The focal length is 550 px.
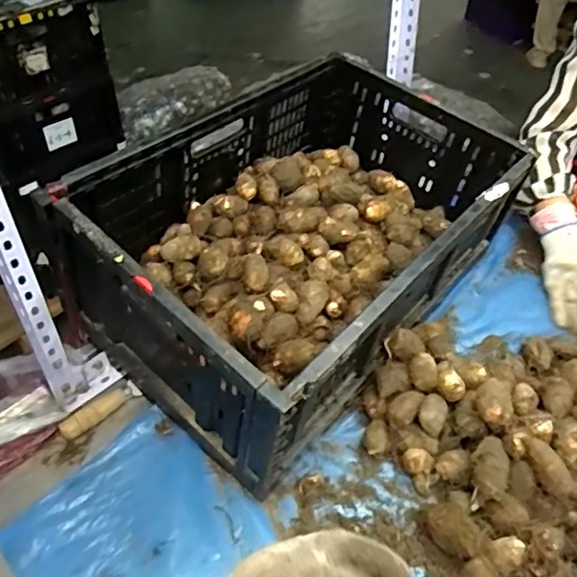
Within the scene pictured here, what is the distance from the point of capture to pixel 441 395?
2.269 feet

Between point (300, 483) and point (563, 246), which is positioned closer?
point (300, 483)

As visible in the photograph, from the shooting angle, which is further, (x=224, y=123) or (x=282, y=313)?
(x=224, y=123)

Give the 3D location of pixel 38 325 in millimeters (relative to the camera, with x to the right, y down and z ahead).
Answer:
(-301, 43, 656)

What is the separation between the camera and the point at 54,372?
2.372ft

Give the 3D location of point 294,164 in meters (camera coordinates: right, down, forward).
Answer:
(0.010, -0.216, 0.929)

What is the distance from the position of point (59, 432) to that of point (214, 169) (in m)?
0.447

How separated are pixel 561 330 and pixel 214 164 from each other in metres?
0.603

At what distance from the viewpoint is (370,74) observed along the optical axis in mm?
944

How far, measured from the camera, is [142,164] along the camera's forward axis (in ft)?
2.424

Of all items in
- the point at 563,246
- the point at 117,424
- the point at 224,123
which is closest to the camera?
the point at 117,424

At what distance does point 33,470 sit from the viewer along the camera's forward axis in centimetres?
68.2

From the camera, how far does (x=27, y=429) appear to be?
699mm

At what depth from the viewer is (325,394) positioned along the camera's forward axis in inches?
26.97

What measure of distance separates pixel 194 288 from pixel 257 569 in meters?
0.463

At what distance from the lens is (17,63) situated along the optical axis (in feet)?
4.893

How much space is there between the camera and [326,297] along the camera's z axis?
75.4 cm

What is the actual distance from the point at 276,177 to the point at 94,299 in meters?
0.351

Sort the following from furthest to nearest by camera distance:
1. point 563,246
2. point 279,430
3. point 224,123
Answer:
1. point 563,246
2. point 224,123
3. point 279,430

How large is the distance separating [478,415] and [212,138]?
0.535 metres

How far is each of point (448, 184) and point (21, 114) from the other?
1.303 meters

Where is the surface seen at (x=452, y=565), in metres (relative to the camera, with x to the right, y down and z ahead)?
(0.172, 0.290, 0.602)
